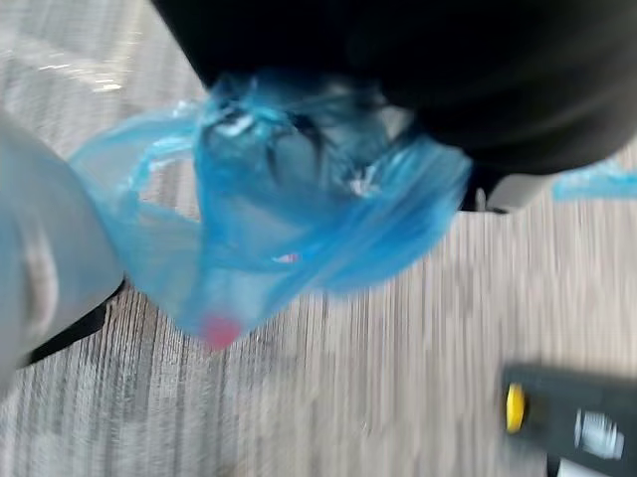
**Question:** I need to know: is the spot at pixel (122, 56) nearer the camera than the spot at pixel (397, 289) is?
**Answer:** yes

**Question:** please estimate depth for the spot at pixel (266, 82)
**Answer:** The spot at pixel (266, 82) sits about 6.8 cm away.

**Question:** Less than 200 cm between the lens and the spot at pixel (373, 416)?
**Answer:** yes

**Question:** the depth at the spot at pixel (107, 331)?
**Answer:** Estimated at 48.4 cm.

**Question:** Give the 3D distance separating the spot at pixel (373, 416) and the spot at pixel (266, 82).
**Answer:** Around 88.0 cm, point to point.

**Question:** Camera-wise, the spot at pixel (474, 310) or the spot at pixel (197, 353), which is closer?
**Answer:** The spot at pixel (197, 353) sits closer.

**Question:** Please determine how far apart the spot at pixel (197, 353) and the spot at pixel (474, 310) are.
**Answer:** About 93.6 cm, straight-line.

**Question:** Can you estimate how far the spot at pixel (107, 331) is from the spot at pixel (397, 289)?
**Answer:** Roughly 68.5 cm in a straight line.

